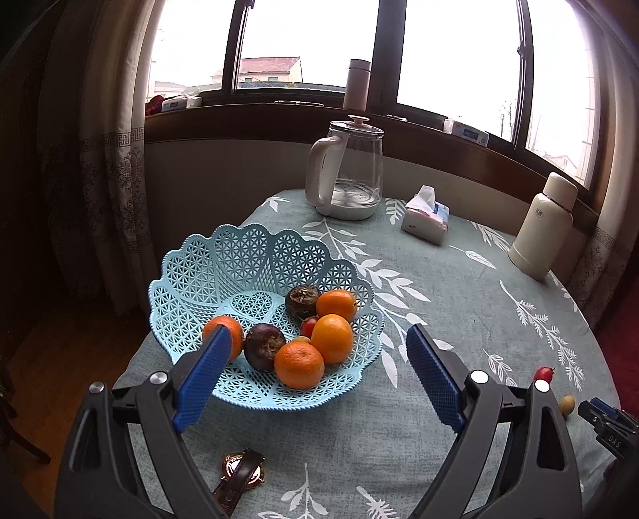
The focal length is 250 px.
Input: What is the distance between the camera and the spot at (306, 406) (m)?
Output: 0.135 m
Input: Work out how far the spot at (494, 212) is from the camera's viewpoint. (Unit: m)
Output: 0.626 m
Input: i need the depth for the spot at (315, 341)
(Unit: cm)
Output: 20.0 cm
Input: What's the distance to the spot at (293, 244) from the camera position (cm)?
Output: 29.8 cm
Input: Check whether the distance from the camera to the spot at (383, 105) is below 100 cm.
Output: Yes
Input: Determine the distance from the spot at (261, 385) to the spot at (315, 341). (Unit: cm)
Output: 5.9 cm
